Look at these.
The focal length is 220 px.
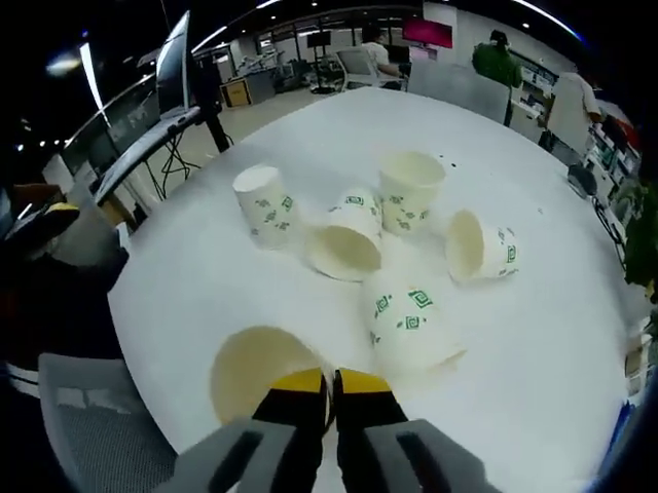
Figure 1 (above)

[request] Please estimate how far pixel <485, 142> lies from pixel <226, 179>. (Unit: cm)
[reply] 65.2
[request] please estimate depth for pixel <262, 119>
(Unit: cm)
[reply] 260.7
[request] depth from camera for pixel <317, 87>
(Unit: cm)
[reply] 321.3
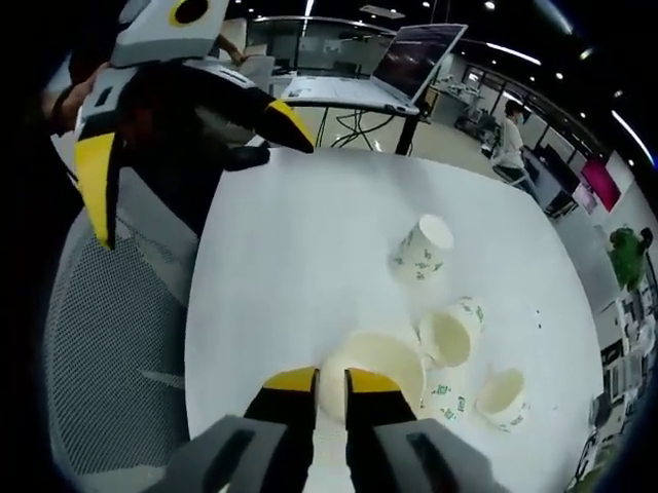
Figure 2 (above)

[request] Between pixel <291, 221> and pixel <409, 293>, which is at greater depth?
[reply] pixel <291, 221>
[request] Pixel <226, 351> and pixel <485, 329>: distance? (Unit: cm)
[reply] 35.9
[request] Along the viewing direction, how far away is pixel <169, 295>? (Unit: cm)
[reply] 22.2
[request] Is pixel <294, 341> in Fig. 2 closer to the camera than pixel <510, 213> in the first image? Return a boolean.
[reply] True
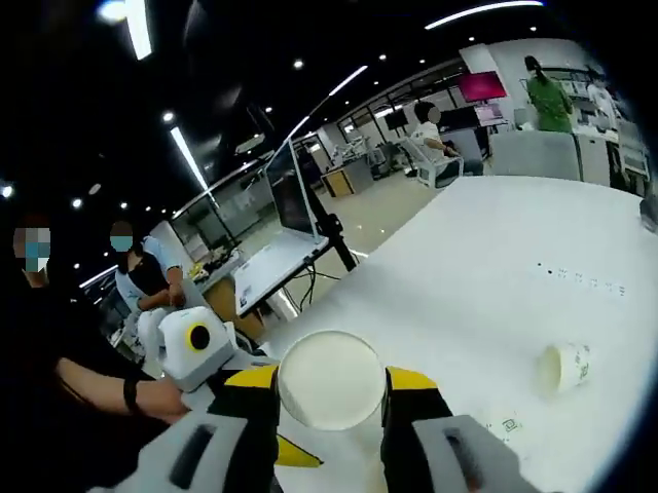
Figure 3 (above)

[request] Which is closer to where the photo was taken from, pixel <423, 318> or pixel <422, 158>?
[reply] pixel <423, 318>
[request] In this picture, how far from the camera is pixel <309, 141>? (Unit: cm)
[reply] 498.8
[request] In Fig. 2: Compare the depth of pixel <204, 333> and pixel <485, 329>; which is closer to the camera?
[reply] pixel <204, 333>
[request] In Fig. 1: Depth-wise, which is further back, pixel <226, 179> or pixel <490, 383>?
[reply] pixel <226, 179>
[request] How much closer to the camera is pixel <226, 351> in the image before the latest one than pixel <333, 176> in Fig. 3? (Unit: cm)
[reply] 444.2
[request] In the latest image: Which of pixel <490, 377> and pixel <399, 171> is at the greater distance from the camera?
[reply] pixel <399, 171>
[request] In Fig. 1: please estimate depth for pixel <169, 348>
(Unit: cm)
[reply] 19.6
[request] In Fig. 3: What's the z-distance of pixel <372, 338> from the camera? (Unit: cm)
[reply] 39.0
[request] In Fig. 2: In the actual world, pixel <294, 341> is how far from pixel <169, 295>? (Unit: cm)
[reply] 17.2
